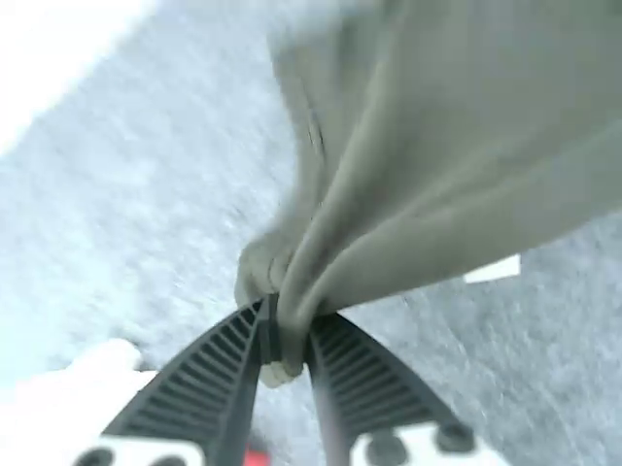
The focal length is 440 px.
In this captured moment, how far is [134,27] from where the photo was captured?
380 millimetres

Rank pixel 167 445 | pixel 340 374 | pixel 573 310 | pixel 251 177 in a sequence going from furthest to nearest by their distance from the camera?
pixel 251 177
pixel 573 310
pixel 340 374
pixel 167 445

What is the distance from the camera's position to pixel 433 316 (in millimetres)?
297

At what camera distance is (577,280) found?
279mm

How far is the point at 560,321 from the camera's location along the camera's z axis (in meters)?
0.278

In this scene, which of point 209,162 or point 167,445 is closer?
point 167,445

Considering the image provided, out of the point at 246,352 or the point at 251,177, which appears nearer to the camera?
the point at 246,352

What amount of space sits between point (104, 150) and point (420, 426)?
1.215ft

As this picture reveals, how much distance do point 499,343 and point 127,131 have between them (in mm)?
330

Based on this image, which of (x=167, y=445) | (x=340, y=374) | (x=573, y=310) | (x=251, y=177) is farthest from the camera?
(x=251, y=177)

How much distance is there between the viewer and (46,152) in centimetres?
39.1

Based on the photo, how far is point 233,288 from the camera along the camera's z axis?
0.335 m

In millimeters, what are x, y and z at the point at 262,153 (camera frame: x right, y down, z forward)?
(-36, -62, 341)

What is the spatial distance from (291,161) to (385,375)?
0.835 feet

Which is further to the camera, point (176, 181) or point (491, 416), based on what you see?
point (176, 181)

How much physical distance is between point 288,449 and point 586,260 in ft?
0.772

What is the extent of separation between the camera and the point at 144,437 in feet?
0.258

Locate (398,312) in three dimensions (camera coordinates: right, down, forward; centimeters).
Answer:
(6.2, 5.4, 30.3)

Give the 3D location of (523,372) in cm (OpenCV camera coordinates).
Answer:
(13.6, 8.8, 28.0)

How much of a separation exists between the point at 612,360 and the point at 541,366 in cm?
4.1

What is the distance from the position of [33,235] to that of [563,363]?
42.3 centimetres

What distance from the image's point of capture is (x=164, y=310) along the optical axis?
1.137ft

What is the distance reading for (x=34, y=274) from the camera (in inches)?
15.01
